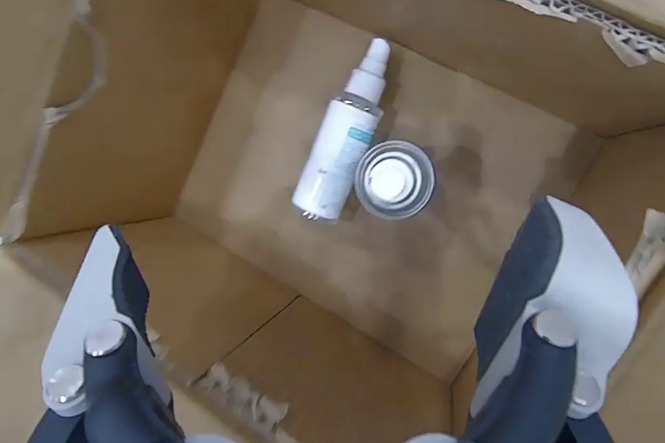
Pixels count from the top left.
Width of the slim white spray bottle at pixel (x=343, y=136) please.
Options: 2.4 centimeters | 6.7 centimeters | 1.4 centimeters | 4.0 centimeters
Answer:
4.0 centimeters
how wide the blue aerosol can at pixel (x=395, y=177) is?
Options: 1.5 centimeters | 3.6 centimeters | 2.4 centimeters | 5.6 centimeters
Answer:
5.6 centimeters
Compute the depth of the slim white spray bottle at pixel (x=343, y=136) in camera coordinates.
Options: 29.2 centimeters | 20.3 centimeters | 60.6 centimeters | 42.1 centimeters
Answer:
29.2 centimeters
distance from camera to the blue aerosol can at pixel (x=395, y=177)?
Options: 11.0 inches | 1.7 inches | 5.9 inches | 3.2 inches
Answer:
11.0 inches
